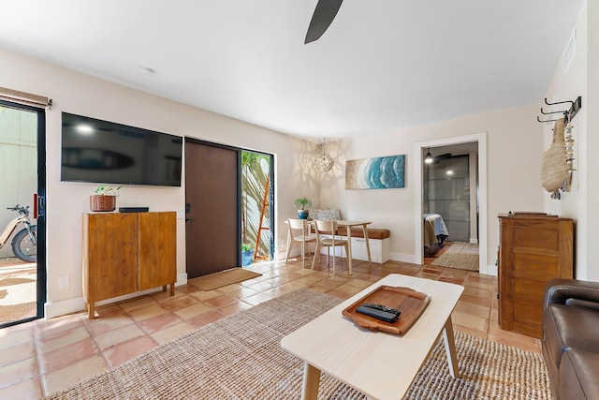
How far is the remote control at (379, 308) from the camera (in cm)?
124.7
